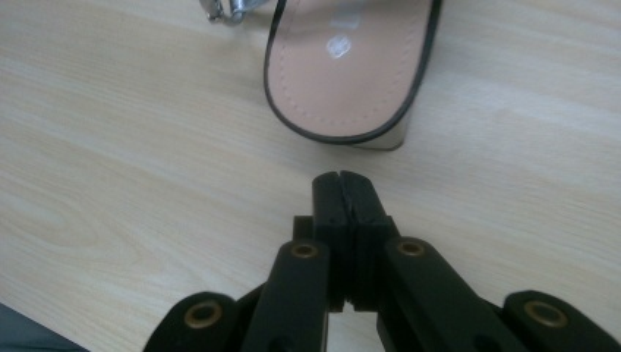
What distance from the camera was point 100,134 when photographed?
0.18 metres

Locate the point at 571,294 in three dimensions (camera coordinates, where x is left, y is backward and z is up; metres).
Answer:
(-0.108, -0.131, -0.049)

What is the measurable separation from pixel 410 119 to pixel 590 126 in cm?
7.1

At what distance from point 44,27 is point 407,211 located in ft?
0.75

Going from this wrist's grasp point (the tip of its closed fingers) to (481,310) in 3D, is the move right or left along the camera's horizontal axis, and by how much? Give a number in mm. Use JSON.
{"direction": "right", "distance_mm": 20}

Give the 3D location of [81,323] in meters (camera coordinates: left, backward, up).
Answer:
(0.132, -0.182, -0.085)

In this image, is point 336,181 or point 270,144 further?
point 270,144

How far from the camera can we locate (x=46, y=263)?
0.613ft

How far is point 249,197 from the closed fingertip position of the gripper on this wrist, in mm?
61

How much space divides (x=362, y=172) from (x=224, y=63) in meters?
0.09

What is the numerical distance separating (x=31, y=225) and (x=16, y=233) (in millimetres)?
12

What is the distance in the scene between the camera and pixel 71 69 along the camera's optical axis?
18.2 centimetres

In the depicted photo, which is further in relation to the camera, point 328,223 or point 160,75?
point 160,75

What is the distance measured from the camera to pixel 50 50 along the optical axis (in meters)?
0.18

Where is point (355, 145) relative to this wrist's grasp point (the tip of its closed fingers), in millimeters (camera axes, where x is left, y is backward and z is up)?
(-12, -35, 20)

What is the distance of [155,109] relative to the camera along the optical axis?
0.17 metres

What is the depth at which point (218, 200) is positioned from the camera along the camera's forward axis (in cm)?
16.3

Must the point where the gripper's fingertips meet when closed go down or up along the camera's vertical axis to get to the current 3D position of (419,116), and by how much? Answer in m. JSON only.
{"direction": "up", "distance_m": 0.033}

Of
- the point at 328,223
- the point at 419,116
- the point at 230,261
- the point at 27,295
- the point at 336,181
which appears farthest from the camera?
the point at 27,295

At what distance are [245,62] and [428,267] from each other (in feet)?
0.44

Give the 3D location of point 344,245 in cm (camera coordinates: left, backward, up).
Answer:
(-0.9, -7.8, -1.7)

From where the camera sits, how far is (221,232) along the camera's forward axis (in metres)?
0.16

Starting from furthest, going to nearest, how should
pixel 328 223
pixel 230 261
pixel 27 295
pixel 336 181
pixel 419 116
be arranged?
pixel 27 295
pixel 230 261
pixel 419 116
pixel 336 181
pixel 328 223

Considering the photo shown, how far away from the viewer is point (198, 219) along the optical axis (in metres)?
0.17

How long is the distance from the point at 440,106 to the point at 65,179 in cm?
20.7

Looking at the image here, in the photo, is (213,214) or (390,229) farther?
(213,214)

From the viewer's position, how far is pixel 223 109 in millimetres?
162
